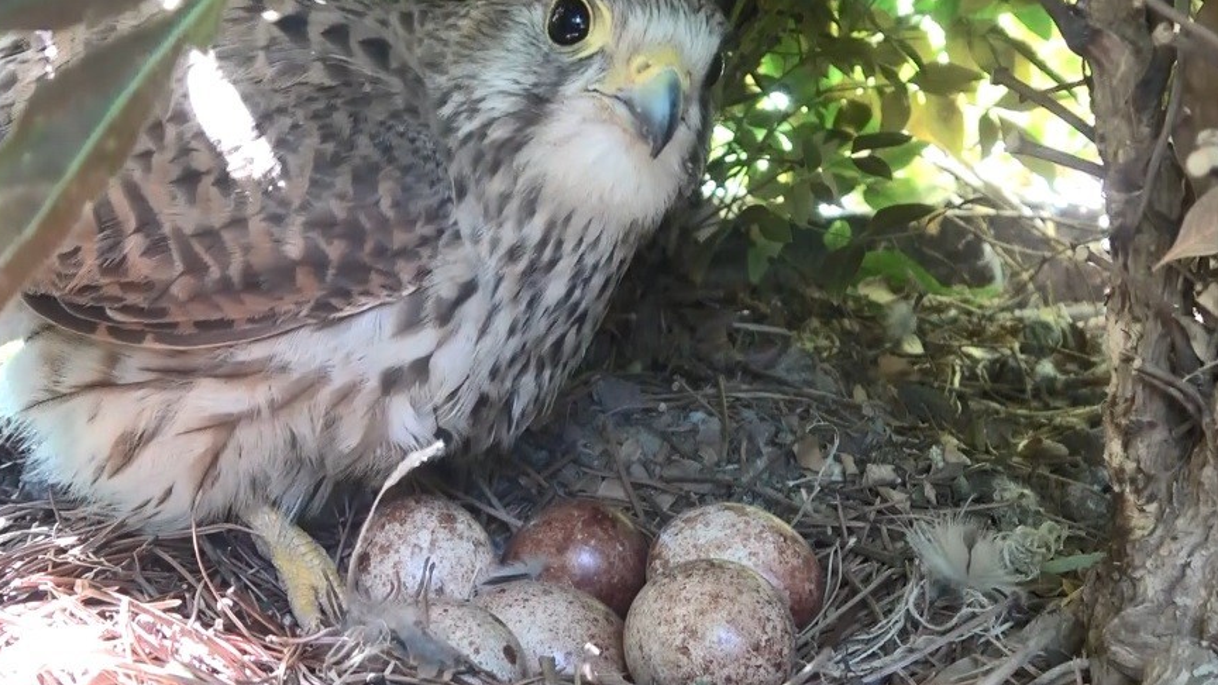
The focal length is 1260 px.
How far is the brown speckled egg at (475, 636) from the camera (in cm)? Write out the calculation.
Edge pixels: (427, 603), (525, 674)
Real size ≈ 2.4 cm
Size in the image = √((525 - 427)² + (674 - 603)²) = 121 px
Depth = focal length · real size / size in the image = 1260 · 2.4 / 121 = 25.0 cm
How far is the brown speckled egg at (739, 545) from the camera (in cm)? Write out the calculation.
Edge pixels: (655, 539), (824, 593)
Real size ≈ 3.9 cm
Size in the image = √((824 - 655)² + (593 - 539)²) = 177 px
Depth = focal length · real size / size in the image = 1260 · 3.9 / 177 = 27.8 cm
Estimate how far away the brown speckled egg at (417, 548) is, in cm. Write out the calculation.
Edge pixels: (357, 558), (497, 558)
Real size ≈ 3.2 cm
Size in the image = 497 - 357 = 140 px
Depth = focal length · real size / size in the image = 1260 · 3.2 / 140 = 28.8 cm
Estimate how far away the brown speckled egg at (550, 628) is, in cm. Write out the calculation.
Edge pixels: (475, 602), (622, 627)
Real size ≈ 3.1 cm
Size in the image = √((622 - 475)² + (627 - 602)²) = 149 px
Depth = focal length · real size / size in the image = 1260 · 3.1 / 149 = 26.2 cm
